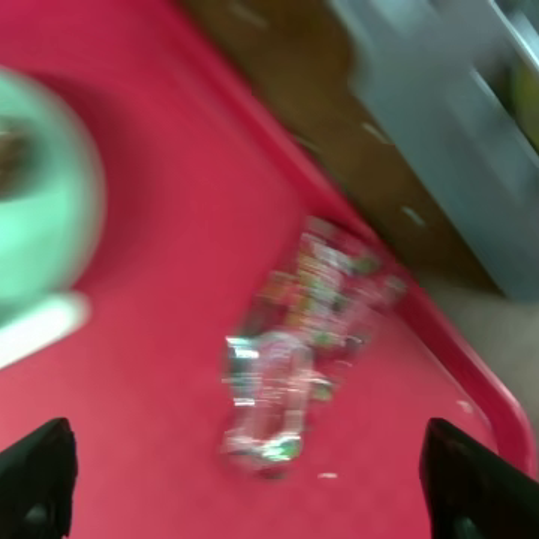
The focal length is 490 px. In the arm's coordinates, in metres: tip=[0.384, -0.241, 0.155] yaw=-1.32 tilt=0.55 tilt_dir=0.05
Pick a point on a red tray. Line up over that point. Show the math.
Red tray: pixel (216, 186)
Where the gripper would land: (213, 361)
Offset right in the picture ≈ 0.000 m
Offset up in the picture ≈ 0.092 m
Picture right, in the arm's axes = (cos(yaw), sin(yaw)) = (cos(-1.32), sin(-1.32)) = (0.248, -0.969)
Picture up, in the arm's axes = (-sin(yaw), cos(yaw)) = (0.969, 0.248)
Move = offset right * picture right + offset up * picture up = 0.000 * (0.248, -0.969) + 0.092 * (0.969, 0.248) = (0.089, 0.023) m
Target = tip + move = (0.384, -0.241) + (0.089, 0.023) = (0.473, -0.218) m
Length of the move = sqrt(0.089^2 + 0.023^2) = 0.092 m
Lined up to begin with (within 0.02 m)? 0.092 >= 0.02, so no
